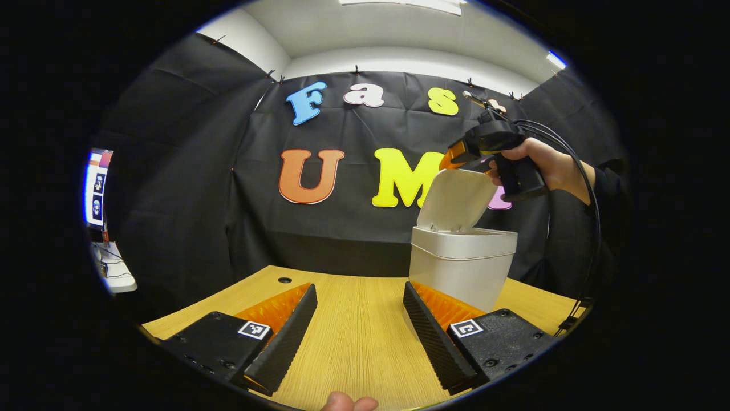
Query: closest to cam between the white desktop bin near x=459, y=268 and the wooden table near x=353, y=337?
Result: the white desktop bin
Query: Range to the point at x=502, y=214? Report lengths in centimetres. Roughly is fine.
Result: 74 centimetres
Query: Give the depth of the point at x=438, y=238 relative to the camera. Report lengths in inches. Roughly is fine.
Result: 11 inches
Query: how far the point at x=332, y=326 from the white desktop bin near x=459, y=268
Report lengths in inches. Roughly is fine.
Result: 13 inches
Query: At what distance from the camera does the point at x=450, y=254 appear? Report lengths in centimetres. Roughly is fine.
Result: 25 centimetres
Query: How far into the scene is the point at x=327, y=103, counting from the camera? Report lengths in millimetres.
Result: 778 millimetres
